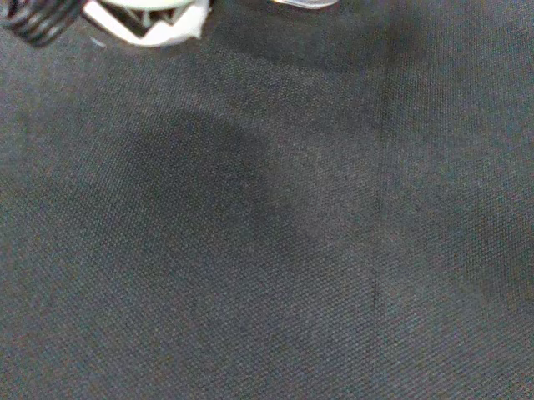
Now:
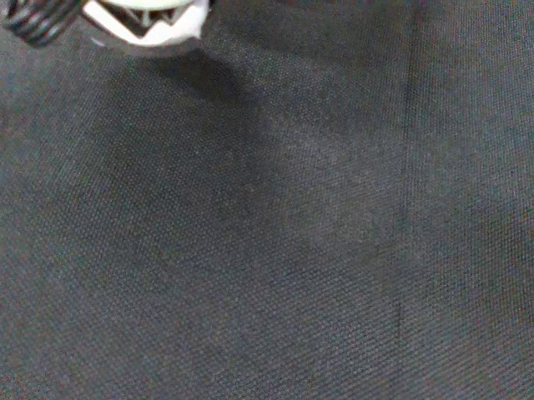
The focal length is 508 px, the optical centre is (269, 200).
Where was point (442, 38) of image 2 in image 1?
[417, 44]
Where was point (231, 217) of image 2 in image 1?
[228, 209]
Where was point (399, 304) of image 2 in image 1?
[375, 281]
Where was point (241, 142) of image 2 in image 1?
[236, 142]
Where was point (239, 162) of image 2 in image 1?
[235, 161]
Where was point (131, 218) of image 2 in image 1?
[141, 212]
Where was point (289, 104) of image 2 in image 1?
[279, 108]
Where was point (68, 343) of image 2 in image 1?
[90, 319]
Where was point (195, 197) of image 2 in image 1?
[196, 192]
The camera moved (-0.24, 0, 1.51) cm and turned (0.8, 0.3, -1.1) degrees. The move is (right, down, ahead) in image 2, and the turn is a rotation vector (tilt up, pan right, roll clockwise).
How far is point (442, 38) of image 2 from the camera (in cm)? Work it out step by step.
Same point in image 1: (417, 44)
Lens distortion: small
Without the rotation = (417, 44) rotated by (-0.8, -0.3, 1.1) degrees = (416, 55)
Shift in x = 416 − 442 = -26 px
Pixels from centre = 416 − 269 = 147 px
Depth = (focal length × move right − pixels from centre × move ahead) ÷ shift = (508 × (-0.24) − 147 × 1.51) ÷ (-26) = (-121.92 − 221.97) ÷ (-26) = -343.89 ÷ (-26) = 13.2 cm
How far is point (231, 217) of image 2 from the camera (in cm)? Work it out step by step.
Same point in image 1: (228, 209)
Lens distortion: small
Without the rotation = (228, 209) rotated by (-0.8, -0.3, 1.1) degrees = (225, 215)
Shift in x = 225 − 231 = -6 px, too small to triangulate
Depth by eye ≈ 10.6 cm
